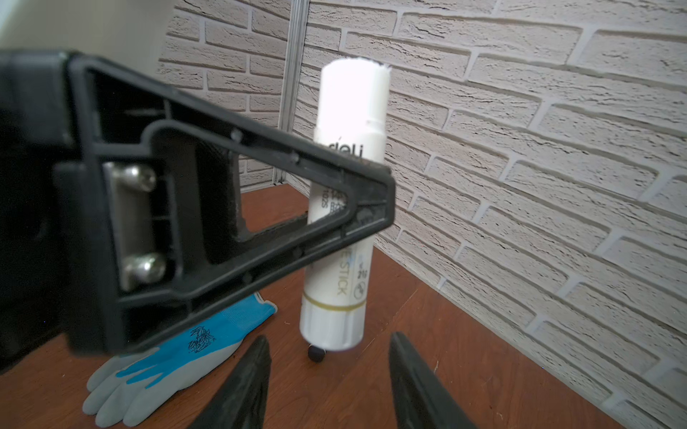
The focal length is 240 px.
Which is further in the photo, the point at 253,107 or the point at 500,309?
the point at 253,107

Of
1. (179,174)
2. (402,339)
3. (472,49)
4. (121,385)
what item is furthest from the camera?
(472,49)

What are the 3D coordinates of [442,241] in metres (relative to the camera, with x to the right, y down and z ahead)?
(0.262, 0.069, 0.558)

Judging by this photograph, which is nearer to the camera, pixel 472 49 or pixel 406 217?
pixel 472 49

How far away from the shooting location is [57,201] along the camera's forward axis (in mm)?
52

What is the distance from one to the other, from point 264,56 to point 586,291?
2.781 feet

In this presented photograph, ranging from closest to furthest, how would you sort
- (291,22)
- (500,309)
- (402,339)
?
1. (402,339)
2. (500,309)
3. (291,22)

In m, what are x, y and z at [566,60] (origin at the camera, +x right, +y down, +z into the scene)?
(0.365, -0.213, 0.370)

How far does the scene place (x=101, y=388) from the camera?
0.866 feet

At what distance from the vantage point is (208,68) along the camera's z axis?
1.885 feet

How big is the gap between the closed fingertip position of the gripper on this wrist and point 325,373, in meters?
0.31

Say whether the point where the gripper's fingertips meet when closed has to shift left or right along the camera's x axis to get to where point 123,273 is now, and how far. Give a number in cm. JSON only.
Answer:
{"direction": "left", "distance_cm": 4.7}

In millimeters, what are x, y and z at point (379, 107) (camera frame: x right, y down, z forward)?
(16, -30, 77)

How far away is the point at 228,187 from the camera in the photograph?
0.333 ft

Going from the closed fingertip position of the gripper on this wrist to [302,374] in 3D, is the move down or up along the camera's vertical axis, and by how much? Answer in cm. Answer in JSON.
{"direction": "down", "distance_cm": 17.0}

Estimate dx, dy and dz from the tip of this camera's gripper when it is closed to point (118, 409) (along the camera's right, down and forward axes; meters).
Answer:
(-0.225, 0.153, 0.166)

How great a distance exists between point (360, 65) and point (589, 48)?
49.9 cm

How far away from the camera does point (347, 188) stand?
7.0 cm

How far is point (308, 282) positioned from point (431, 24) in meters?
0.58

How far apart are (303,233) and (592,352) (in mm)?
630

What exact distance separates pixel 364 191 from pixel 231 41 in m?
0.68

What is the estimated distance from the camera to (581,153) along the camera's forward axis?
0.38 m

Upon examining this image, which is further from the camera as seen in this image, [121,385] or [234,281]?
[121,385]

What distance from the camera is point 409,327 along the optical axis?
1.474ft

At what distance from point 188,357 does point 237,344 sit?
0.201 ft

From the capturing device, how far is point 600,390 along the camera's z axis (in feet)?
1.40

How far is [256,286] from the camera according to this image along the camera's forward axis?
6.8 centimetres
